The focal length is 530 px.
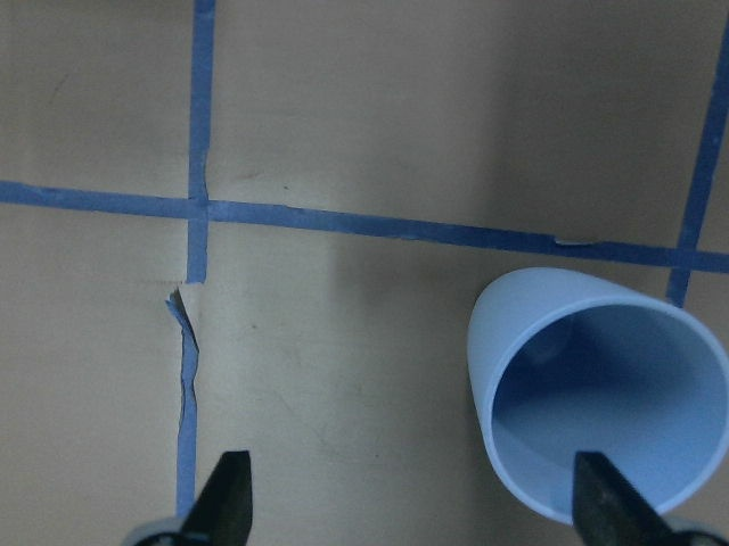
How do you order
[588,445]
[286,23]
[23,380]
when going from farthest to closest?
[23,380], [286,23], [588,445]

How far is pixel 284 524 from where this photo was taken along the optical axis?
29.8 cm

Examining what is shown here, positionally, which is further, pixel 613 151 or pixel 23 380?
pixel 23 380

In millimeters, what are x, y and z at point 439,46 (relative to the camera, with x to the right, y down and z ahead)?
(33, -106, 243)

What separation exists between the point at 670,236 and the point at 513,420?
12.1 centimetres

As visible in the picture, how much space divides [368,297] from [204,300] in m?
0.08

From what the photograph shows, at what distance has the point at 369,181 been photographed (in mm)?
257

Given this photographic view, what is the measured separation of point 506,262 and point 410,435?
0.10 meters

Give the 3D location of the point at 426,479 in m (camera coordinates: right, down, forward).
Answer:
(0.032, 0.112, 0.289)

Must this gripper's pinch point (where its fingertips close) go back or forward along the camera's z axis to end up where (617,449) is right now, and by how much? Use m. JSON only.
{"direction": "forward", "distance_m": 0.046}

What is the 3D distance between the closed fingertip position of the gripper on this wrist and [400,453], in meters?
0.13

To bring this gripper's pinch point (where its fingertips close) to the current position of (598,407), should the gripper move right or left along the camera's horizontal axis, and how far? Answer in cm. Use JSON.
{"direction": "right", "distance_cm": 9.0}

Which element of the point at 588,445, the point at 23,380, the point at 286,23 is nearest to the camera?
the point at 588,445

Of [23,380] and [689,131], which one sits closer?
[689,131]

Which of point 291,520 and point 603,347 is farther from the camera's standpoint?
point 291,520

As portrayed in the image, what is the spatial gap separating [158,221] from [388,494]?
0.19 meters

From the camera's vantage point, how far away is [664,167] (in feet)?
0.83

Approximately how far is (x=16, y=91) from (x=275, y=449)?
0.726 feet

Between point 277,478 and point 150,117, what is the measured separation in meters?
0.20

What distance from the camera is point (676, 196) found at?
25.4cm

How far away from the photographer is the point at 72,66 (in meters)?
0.25

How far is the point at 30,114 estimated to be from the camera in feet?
0.83

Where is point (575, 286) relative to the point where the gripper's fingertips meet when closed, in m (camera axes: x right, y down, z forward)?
(0.067, -0.053, 0.043)

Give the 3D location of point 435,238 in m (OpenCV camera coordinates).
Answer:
(0.034, -0.018, 0.262)

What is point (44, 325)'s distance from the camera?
0.907 feet

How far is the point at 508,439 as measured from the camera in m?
0.21

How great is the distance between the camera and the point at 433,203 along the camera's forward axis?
0.26 m
